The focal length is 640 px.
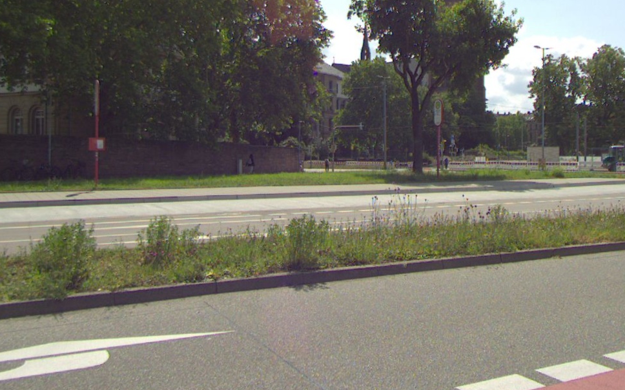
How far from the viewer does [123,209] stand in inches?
646

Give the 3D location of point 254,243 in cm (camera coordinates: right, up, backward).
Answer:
(-72, -58, -788)

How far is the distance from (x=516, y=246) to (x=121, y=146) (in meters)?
32.7

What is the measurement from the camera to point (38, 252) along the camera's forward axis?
631 centimetres

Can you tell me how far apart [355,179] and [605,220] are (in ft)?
52.7

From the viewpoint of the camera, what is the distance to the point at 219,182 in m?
23.3

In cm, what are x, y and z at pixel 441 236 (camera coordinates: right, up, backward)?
(169, -52, -842)

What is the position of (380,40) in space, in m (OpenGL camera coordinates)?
(3.70, 8.06, -34.02)

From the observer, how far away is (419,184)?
24778mm

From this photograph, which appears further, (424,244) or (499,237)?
(499,237)

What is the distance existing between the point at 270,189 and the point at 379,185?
176 inches

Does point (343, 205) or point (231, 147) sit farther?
point (231, 147)

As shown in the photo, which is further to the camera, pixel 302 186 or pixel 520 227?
pixel 302 186

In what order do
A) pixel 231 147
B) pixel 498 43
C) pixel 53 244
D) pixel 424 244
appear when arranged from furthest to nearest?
pixel 231 147
pixel 498 43
pixel 424 244
pixel 53 244

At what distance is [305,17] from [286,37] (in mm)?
2165

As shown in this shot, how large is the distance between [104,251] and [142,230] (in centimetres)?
77

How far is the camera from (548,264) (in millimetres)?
8029

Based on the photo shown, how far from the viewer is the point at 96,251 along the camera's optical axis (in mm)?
7644

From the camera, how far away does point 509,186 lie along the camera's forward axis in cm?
2576

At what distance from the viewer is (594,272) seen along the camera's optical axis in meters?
7.65

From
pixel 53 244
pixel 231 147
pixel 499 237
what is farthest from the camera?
pixel 231 147

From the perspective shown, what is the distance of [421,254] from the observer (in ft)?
26.1

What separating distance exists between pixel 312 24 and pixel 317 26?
481mm
